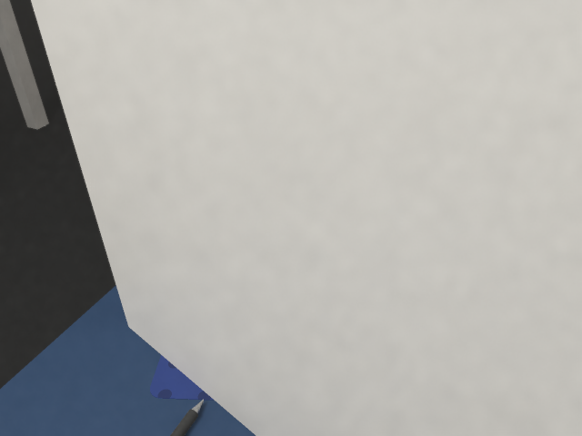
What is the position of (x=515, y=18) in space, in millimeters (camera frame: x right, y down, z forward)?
(77, -68, 202)

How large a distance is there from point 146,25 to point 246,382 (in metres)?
0.30

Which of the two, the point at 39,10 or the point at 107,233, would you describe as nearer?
the point at 39,10

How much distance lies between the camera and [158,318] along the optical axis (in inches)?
23.19

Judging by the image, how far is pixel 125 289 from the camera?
622 millimetres

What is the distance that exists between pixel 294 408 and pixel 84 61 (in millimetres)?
314

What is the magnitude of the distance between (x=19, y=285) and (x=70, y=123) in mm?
1379

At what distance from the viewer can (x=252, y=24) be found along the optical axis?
29.7cm

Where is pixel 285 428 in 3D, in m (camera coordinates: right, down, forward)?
(-0.004, 0.176, 0.491)

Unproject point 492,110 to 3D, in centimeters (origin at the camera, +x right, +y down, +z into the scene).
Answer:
(7.7, -4.1, 22.4)

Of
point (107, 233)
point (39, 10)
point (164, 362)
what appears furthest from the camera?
point (164, 362)

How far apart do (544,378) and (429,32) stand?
161 mm

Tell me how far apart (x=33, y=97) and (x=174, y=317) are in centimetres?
231.1

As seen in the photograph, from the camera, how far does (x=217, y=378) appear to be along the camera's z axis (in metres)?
0.55

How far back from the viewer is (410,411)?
35.2 cm

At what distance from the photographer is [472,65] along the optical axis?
221 millimetres

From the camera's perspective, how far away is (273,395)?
1.573ft

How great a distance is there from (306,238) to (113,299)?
1.438 feet

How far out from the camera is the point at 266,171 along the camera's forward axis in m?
0.34

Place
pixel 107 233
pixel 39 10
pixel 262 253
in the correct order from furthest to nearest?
pixel 107 233 > pixel 39 10 > pixel 262 253

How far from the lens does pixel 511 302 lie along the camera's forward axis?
0.26 meters

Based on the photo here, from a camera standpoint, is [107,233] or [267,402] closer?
[267,402]
